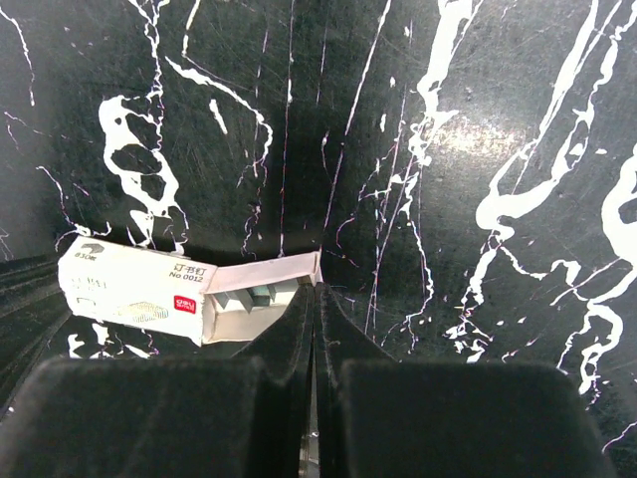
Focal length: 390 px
which one is more distant pixel [299, 234] or pixel [471, 152]
Options: pixel [299, 234] | pixel [471, 152]
pixel [299, 234]
distance from camera to pixel [109, 209]?
Options: 1 inch | 2 inches | 6 inches | 4 inches
6 inches
Camera-to-pixel [74, 162] range?
Options: 5 inches | 3 inches
5 inches
